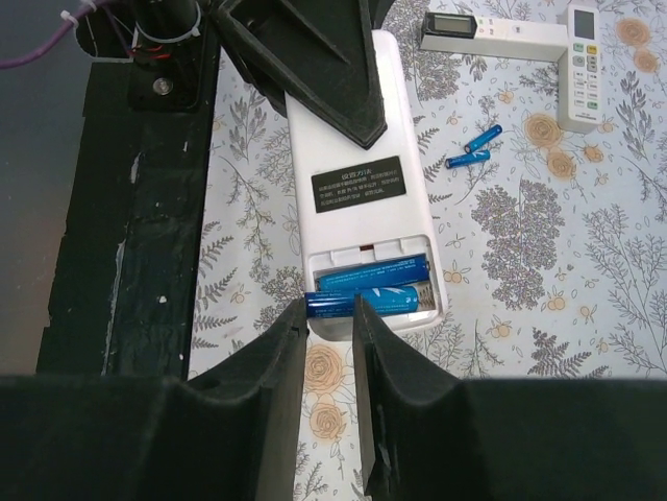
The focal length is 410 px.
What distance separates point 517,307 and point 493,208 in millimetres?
95

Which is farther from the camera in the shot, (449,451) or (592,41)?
(592,41)

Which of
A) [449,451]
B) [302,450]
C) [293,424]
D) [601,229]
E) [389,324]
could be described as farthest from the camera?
[601,229]

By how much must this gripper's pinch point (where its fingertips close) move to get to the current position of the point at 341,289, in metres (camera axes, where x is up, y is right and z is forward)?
(0.006, 0.004, 0.009)

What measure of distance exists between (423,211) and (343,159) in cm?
3.9

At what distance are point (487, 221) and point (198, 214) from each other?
26.9cm

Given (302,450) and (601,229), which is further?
(601,229)

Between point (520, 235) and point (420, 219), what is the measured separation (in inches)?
10.53

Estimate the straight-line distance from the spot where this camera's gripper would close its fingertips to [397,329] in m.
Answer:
0.03

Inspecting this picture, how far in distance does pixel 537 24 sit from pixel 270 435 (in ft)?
1.64

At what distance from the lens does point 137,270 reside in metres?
0.36

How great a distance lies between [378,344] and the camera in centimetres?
9.8

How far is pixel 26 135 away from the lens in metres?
0.39

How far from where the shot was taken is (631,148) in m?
0.42

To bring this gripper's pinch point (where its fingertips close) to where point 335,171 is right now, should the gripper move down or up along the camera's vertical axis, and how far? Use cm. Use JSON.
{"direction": "up", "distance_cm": 5.3}

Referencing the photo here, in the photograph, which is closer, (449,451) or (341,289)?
(449,451)

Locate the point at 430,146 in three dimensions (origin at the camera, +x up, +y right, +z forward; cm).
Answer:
(10.7, 9.6, 40.5)

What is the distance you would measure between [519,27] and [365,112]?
14.25 inches

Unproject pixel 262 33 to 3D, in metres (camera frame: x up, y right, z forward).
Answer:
(0.096, -0.031, 0.176)

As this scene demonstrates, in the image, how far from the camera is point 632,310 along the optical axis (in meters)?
0.37

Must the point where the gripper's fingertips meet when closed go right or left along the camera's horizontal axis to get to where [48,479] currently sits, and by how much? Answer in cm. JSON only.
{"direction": "left", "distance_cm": 2.0}

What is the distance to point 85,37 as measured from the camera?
1.392ft

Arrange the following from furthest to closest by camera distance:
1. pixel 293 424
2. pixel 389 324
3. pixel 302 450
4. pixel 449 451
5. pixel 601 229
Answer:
pixel 601 229 → pixel 302 450 → pixel 389 324 → pixel 293 424 → pixel 449 451

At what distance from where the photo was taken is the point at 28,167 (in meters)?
0.38

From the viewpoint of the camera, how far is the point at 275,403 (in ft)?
0.24

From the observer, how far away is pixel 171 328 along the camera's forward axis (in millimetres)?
346

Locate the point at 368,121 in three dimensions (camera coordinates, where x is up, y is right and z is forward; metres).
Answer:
(0.053, 0.014, 0.163)
